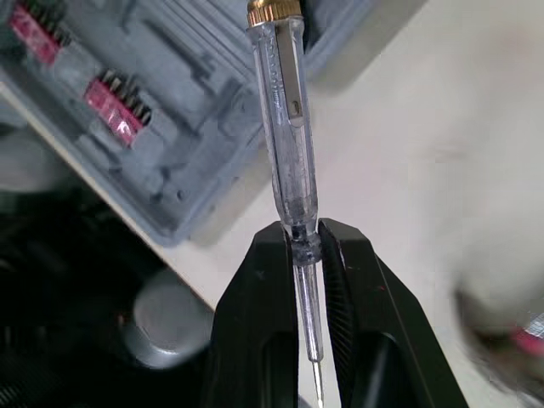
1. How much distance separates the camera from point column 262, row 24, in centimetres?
7.3
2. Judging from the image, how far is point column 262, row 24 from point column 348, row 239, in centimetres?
5.3
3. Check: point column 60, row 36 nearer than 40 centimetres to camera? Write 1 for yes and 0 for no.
1
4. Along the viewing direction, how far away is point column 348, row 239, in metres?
0.080
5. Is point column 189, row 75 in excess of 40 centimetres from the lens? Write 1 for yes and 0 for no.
0
